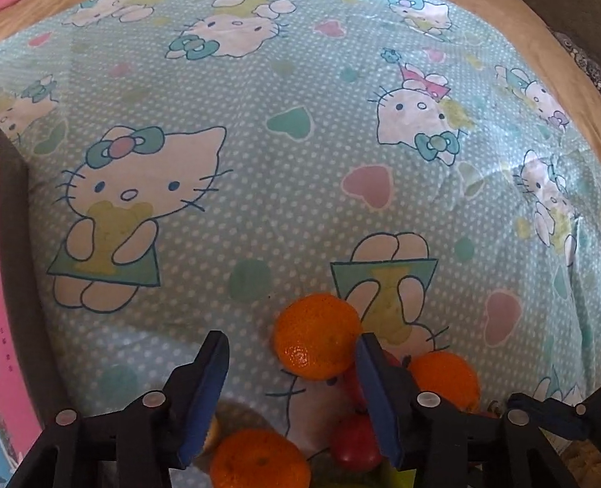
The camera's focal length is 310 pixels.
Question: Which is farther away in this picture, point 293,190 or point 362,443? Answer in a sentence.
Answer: Comparing point 293,190 with point 362,443, the object at greater depth is point 293,190.

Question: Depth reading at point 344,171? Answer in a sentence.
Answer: The depth of point 344,171 is 18 cm.

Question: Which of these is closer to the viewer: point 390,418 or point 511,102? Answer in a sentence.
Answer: Between point 390,418 and point 511,102, the one more in the foreground is point 390,418.

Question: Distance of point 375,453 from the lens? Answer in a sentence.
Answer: The estimated depth of point 375,453 from the camera is 12 cm.

